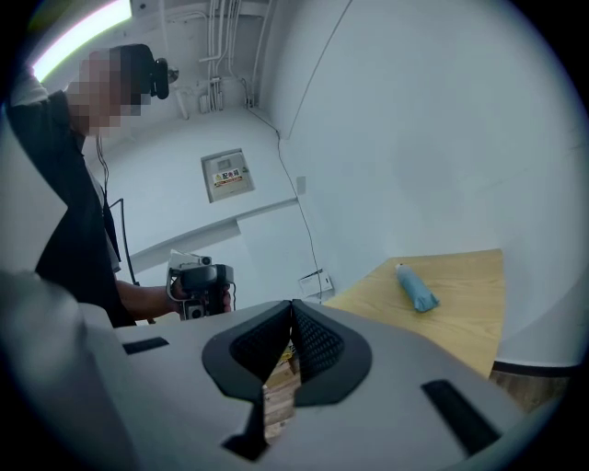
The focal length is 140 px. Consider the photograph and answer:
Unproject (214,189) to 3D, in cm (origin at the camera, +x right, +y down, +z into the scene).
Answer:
(-82.7, -45.9, 128.0)

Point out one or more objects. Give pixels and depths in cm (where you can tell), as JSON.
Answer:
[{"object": "table", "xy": [465, 308]}, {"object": "umbrella", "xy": [416, 288], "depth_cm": 35.6}]

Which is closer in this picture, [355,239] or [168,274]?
[168,274]

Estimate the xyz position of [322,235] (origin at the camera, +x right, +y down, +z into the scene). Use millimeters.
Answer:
(292, 16, 1466)

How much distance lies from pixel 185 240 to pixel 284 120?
5.366 feet

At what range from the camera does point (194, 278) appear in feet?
0.620

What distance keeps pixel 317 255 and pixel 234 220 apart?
942 millimetres

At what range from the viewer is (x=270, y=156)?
1457 mm

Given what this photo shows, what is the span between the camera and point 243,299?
4.079 feet

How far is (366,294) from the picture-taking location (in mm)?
532

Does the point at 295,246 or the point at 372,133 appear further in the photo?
the point at 295,246

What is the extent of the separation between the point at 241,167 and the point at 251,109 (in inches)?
40.34

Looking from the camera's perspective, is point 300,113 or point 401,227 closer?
point 401,227

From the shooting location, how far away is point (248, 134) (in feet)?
4.691

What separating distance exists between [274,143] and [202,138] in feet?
2.900

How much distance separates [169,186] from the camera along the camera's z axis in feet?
3.648

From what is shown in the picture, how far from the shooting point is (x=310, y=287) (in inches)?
54.00

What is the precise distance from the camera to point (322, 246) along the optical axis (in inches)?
58.44
